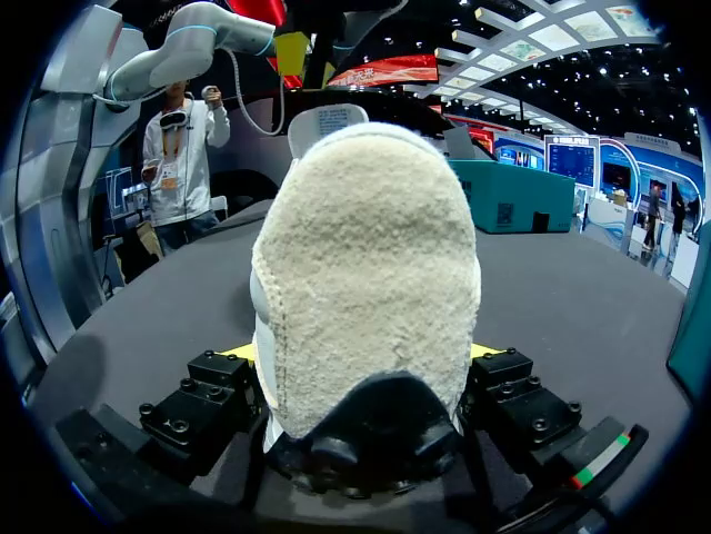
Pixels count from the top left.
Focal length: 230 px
What's the camera's distance to the surface at <481, 136>? Report lengths in centimetres.
approximately 492cm
What's the camera's distance to the surface at <242, 131>? Report lengths in centimetres.
approximately 217cm
What's the camera's distance to the surface at <244, 121>? Report lengths in centimetres.
approximately 214cm
What's the camera's distance to the surface at <236, 361>? Report lengths in centimetres.
approximately 7cm
What's the camera's distance to the surface at <541, 188>? Report lengths in centimetres.
approximately 38cm
